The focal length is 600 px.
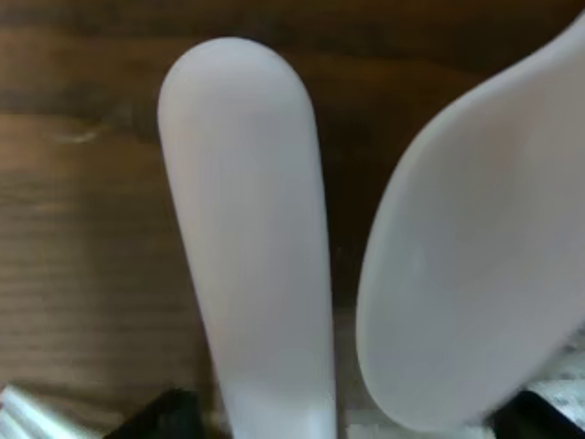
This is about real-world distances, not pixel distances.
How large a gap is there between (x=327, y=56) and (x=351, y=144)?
0.041 ft

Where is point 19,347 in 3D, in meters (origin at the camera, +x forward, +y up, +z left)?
(0.105, -0.022, 0.046)

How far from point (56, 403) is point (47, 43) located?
0.201ft

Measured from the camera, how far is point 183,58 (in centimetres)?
8.2

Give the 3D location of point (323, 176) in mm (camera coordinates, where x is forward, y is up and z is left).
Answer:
(85, 6, -5)

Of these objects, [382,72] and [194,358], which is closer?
[382,72]

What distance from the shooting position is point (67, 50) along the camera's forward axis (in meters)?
0.09

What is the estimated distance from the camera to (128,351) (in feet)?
0.33

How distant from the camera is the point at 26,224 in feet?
0.32

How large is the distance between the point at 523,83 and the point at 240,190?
0.04 meters

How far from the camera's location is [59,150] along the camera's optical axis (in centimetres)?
9.1

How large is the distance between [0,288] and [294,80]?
60 mm

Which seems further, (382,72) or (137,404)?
(137,404)

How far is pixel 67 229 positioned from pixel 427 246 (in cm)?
5.5

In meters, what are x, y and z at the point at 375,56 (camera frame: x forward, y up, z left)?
(0.078, 0.022, -0.011)

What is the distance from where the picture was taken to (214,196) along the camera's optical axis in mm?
81

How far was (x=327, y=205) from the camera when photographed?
8.6 centimetres

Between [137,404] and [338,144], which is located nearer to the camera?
[338,144]

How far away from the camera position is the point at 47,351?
104 mm

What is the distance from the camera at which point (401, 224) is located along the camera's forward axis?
7.9cm
